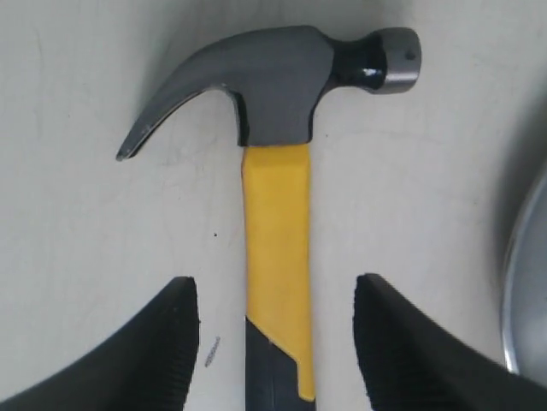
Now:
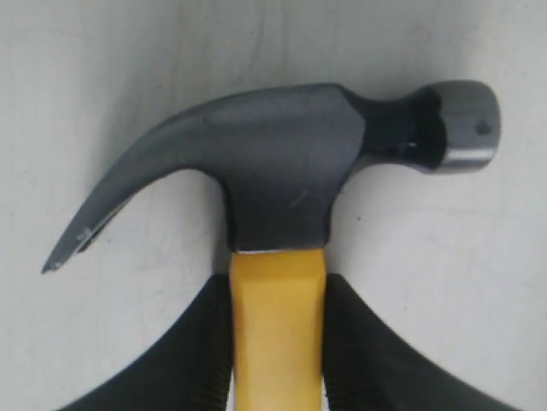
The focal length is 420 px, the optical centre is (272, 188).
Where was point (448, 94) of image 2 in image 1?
[387, 34]
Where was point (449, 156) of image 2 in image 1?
[388, 78]
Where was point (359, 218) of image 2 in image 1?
[326, 135]
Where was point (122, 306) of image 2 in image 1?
[150, 195]
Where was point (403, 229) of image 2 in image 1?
[357, 144]
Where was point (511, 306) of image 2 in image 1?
[430, 205]
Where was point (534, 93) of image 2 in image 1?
[445, 51]
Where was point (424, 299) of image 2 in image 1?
[370, 197]
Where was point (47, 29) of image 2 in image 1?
out of view
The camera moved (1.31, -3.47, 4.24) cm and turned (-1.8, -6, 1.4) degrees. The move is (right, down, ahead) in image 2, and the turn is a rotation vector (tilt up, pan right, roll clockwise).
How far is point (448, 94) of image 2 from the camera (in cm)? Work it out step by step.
In image 1: (387, 34)
Lens distortion: small
Without the rotation = (387, 34) rotated by (1.8, 6, -1.4) degrees = (433, 10)
Parallax in y = 10 - 94 = -84 px
Pixels from centre = 10 - 188 = -178 px
Depth = (focal length · move down - pixels from centre · move ahead) / parallax = (420 · (-3.47) - (-178) · 4.24) / (-84) = (-1457.4 - (-754.72)) / (-84) = -702.68 / (-84) = 8.4 cm
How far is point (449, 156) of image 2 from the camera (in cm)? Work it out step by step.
In image 1: (388, 78)
Lens distortion: small
Without the rotation = (388, 78) rotated by (1.8, 6, -1.4) degrees = (435, 56)
Parallax in y = 56 - 156 = -100 px
Pixels from centre = 56 - 188 = -132 px
Depth = (focal length · move down - pixels from centre · move ahead) / parallax = (420 · (-3.47) - (-132) · 4.24) / (-100) = (-1457.4 - (-559.68)) / (-100) = -897.72 / (-100) = 9.0 cm
